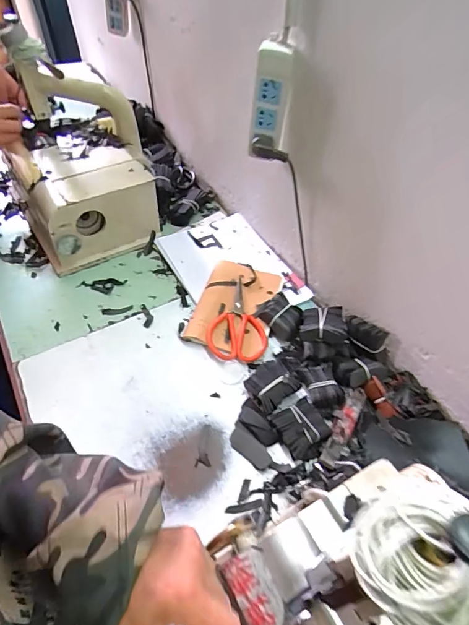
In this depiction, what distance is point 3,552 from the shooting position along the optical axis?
1.031ft

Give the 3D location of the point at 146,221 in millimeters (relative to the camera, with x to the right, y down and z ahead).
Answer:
(-184, -190, 808)

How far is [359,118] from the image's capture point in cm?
59.8

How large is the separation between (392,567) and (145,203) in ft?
2.374

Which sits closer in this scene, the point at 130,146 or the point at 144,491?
the point at 144,491

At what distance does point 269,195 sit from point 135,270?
1.014ft

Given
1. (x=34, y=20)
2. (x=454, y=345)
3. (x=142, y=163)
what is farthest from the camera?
(x=34, y=20)

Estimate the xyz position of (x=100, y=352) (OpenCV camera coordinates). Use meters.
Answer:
(-0.229, 0.068, 0.663)

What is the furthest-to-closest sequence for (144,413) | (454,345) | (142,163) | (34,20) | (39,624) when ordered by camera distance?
(34,20) → (142,163) → (144,413) → (454,345) → (39,624)

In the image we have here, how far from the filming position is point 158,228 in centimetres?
83.5

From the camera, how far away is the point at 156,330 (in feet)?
2.288

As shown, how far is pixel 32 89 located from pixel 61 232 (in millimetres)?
277

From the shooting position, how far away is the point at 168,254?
812 mm

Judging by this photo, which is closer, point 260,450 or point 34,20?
point 260,450

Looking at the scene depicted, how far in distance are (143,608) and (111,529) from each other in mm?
53

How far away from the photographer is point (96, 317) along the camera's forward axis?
71.5cm

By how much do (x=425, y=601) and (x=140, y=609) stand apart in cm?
17.9

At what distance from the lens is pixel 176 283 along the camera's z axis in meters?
0.784

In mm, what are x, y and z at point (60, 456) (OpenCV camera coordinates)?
(-165, 137, 368)

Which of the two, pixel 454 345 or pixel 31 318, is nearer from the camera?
pixel 454 345

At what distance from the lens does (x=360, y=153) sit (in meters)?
0.628

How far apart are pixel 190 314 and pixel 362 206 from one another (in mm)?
360

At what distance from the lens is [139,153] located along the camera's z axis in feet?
2.823
